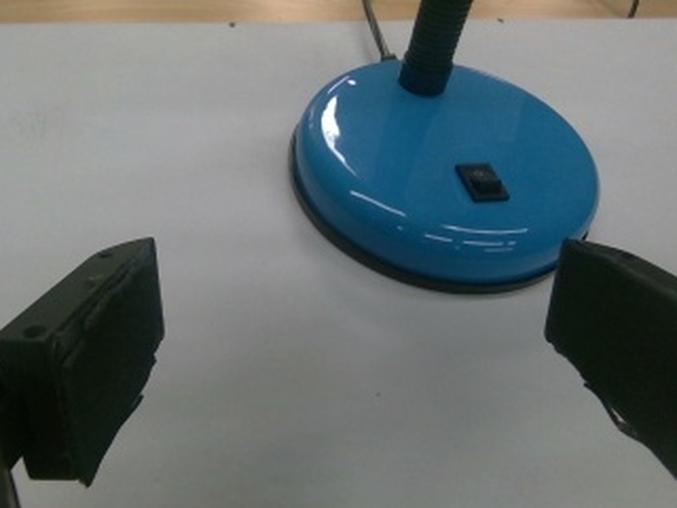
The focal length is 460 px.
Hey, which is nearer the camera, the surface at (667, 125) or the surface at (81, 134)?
the surface at (81, 134)
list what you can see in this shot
A round lamp-like base with a switch, a ribbed neck and a cord, on a pale tabletop, plus two gripper fingers.
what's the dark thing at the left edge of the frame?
It looks like one of the gripper's own black fingers.
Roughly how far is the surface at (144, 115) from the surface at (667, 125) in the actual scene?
12 inches
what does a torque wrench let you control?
How tightly a fastener is turned.
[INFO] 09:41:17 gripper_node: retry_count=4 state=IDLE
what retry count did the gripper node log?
4
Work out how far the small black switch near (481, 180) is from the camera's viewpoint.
7 inches
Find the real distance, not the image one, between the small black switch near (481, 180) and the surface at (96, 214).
6 inches
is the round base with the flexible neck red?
No, it's blue.
